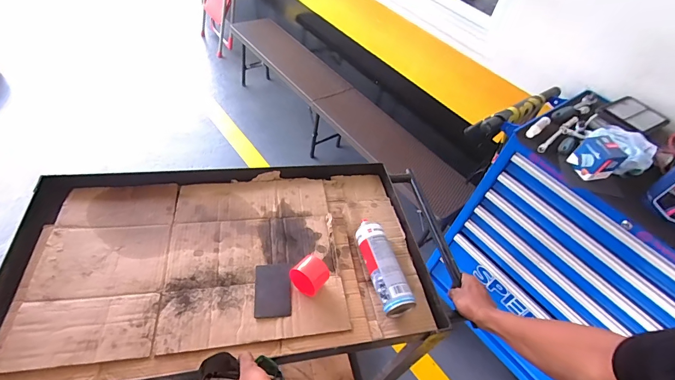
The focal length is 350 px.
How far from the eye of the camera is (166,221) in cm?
77.8

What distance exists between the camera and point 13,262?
66.1cm

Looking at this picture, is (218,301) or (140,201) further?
(140,201)

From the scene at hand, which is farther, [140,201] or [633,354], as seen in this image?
[140,201]

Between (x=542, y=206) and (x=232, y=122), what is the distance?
6.432 feet

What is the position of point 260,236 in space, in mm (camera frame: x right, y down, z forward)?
(-171, 104, 783)

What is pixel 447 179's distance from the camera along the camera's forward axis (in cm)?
156.1

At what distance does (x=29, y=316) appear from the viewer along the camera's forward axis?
609mm

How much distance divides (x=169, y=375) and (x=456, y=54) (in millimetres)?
1511

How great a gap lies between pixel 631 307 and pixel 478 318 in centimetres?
54.0

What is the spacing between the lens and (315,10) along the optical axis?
6.978ft

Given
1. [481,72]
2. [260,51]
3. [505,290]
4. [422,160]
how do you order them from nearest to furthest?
[505,290] → [481,72] → [422,160] → [260,51]

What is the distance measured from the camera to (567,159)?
2.905 ft

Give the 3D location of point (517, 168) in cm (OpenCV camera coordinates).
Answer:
(50.2, -6.0, 97.8)

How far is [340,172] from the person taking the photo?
3.103 feet

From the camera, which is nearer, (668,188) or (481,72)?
(668,188)

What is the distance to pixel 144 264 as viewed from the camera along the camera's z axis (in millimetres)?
704

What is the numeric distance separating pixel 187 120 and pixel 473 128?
1.79 m

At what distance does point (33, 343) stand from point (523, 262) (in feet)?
3.98

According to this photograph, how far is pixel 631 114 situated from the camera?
0.98 m

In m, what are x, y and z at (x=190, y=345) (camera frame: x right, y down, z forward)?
(-0.257, 0.273, 0.615)

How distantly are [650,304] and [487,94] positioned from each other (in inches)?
38.63

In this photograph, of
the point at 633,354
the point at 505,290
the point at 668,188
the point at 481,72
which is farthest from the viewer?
the point at 481,72
